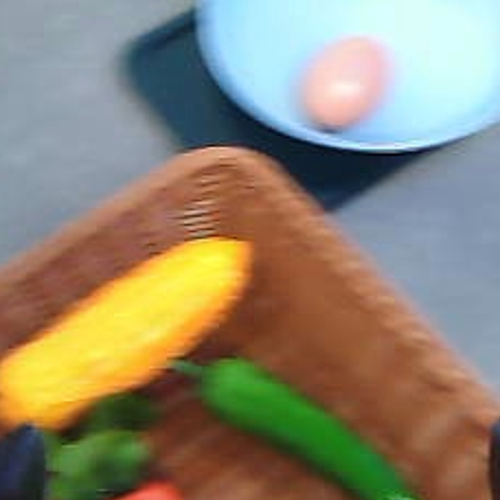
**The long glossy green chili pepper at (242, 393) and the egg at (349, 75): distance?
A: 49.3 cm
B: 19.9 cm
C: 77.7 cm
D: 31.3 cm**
B: 19.9 cm

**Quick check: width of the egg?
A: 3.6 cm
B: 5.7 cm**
B: 5.7 cm

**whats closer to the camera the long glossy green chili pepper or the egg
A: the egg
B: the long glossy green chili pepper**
B: the long glossy green chili pepper

